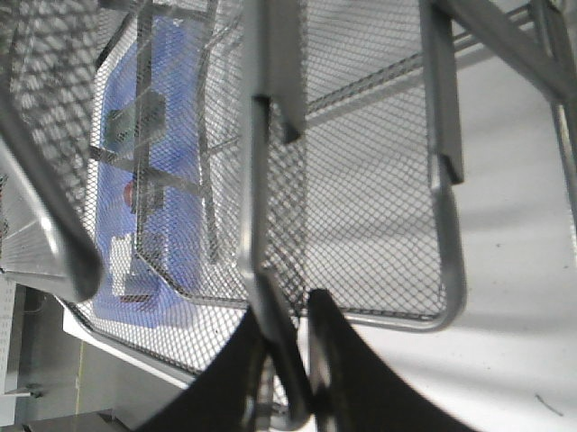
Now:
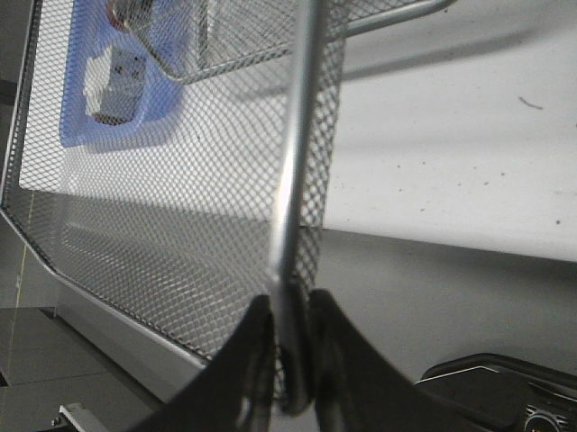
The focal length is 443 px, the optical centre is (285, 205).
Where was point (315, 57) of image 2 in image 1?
moved
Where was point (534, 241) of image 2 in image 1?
out of view
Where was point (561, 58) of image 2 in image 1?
[575, 361]
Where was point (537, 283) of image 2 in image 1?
out of view
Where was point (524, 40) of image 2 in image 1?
[530, 326]
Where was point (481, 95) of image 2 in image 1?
[495, 378]
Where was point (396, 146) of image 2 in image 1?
hidden
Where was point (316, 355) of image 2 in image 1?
on the gripper
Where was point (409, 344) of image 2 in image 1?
out of view
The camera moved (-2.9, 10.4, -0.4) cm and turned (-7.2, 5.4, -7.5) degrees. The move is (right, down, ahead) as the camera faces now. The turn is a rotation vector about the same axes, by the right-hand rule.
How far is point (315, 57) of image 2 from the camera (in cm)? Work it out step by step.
Match in image 1: it moved, so can't triangulate
Depth ≈ 11.3 cm
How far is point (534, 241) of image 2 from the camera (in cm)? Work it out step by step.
Match in image 1: out of view, so can't triangulate
Depth ≈ 17.9 cm
